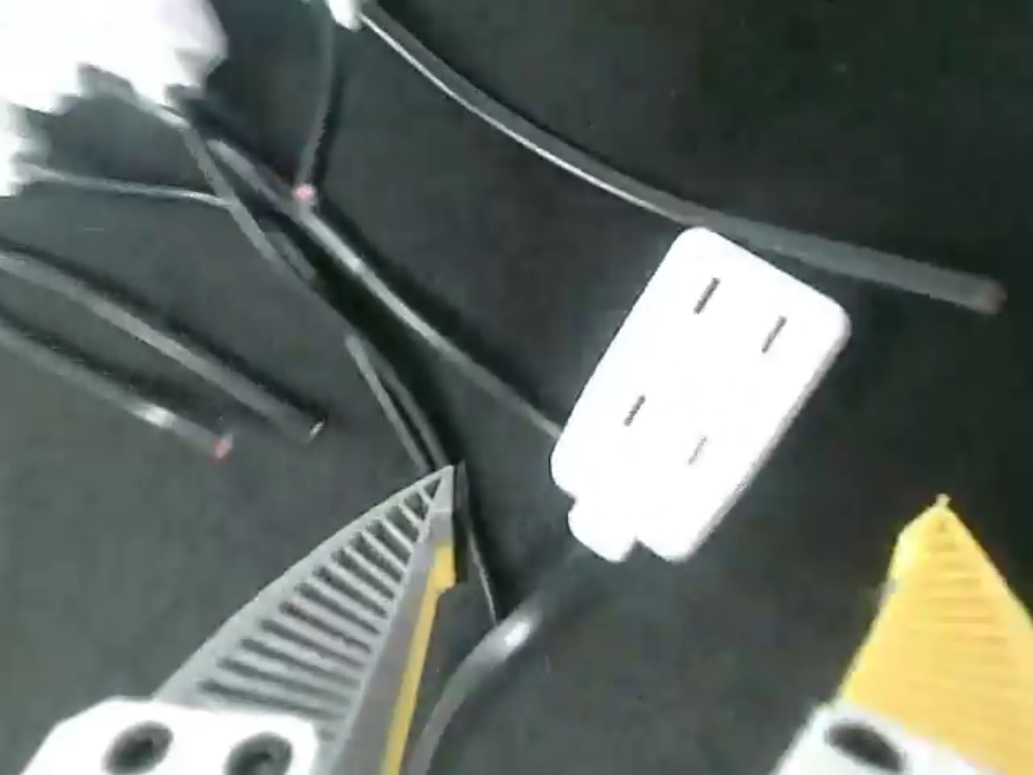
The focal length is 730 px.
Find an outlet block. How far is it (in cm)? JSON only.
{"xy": [698, 406], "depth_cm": 13.1}
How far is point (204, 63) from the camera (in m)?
0.15
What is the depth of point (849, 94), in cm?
12.6
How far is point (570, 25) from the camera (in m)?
0.14
